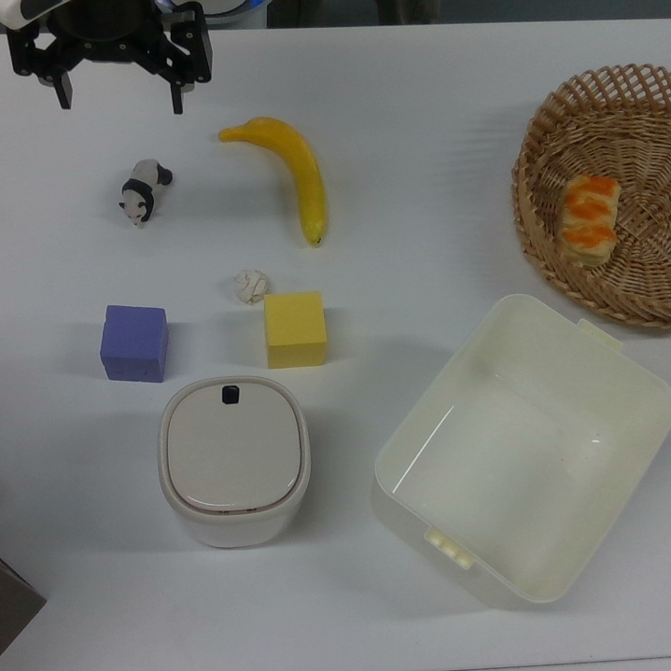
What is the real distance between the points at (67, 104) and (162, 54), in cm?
10.5
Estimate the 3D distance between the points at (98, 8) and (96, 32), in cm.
2.2
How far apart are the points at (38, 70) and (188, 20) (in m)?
0.14
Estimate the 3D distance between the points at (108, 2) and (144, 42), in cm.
6.9
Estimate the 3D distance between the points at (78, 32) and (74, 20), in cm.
1.2
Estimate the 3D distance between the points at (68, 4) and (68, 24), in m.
0.02
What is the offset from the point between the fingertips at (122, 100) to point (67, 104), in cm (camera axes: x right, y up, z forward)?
-4.5, -0.6, -0.7
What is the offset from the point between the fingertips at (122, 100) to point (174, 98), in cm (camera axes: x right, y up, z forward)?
4.6, -0.5, -2.2
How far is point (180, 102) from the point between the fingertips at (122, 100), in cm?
5.1
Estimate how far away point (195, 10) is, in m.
0.61
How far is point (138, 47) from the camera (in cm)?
61.8
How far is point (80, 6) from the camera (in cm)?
55.0
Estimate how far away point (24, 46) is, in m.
0.62
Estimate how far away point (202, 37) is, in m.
0.63
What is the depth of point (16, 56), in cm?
63.3
